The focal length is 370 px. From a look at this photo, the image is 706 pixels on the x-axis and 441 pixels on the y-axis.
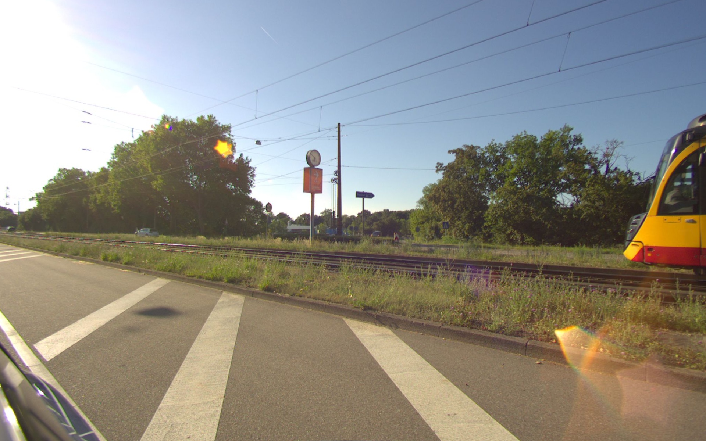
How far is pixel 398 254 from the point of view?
14913 mm

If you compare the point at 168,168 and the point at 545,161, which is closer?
the point at 545,161

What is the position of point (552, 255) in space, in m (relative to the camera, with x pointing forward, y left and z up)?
(12.02, -6.70, -1.16)

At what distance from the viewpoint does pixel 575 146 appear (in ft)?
125

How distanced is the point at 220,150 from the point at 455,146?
3491 centimetres

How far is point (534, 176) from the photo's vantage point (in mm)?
35309

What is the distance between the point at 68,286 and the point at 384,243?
11538 millimetres

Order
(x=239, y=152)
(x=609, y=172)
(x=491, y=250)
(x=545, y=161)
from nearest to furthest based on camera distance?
(x=491, y=250) < (x=609, y=172) < (x=545, y=161) < (x=239, y=152)

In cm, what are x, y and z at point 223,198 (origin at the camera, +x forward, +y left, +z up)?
(6005, 2024, 336)

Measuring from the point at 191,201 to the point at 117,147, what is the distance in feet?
85.2

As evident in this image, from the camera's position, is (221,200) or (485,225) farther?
(221,200)

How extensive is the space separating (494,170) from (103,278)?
121 feet

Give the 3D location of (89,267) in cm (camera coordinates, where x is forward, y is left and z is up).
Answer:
(1180, 830, -151)

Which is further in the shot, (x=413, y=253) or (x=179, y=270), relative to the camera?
(x=413, y=253)

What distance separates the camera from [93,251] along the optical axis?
1517cm

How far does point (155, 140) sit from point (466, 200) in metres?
44.0

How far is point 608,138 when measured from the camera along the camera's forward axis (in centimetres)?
3249

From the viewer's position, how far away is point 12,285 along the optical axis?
8.61m

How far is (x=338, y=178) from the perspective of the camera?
36958mm

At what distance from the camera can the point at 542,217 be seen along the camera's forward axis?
34083 mm

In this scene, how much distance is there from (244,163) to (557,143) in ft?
136

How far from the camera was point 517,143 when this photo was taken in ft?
123

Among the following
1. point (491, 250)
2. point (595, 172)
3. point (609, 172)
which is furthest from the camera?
point (609, 172)
